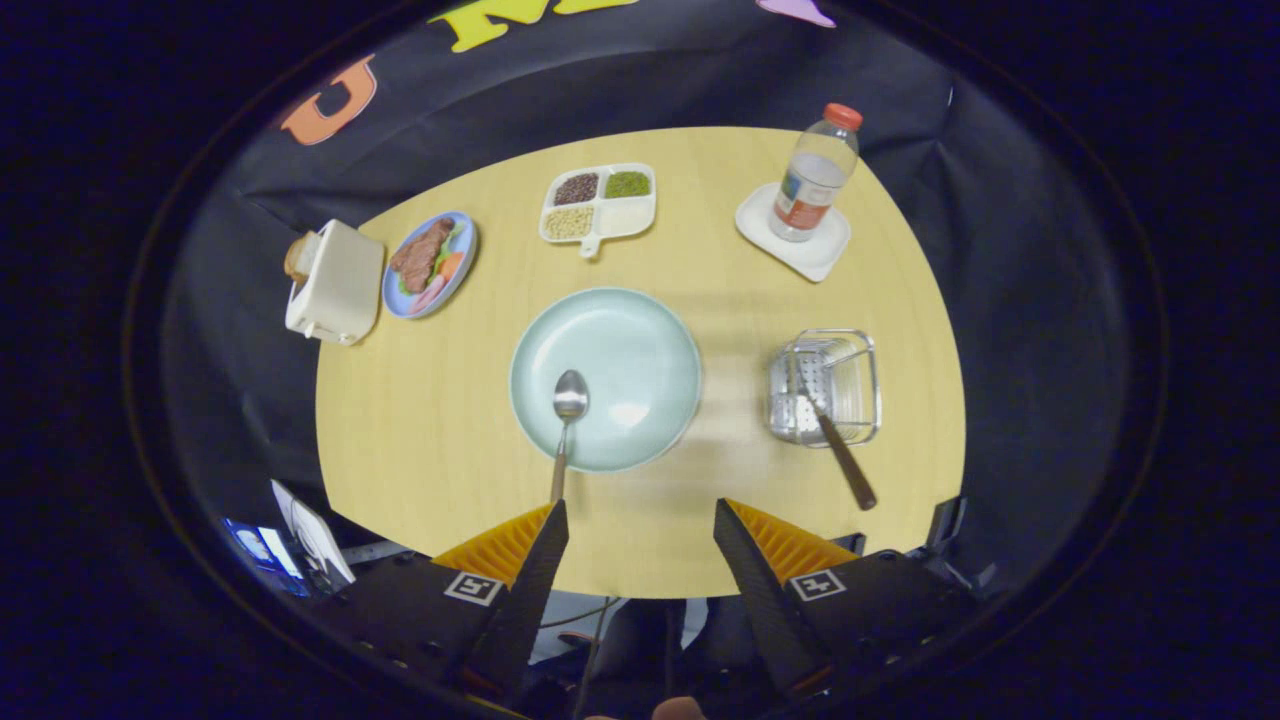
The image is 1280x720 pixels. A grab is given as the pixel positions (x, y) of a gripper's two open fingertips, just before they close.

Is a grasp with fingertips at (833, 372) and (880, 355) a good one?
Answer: Yes

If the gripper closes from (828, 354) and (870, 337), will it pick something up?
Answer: Yes

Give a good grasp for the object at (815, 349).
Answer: [[835, 377], [876, 350]]

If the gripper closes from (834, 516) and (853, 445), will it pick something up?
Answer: Yes

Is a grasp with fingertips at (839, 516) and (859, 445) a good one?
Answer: Yes

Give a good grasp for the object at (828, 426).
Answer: [[820, 477], [873, 461]]

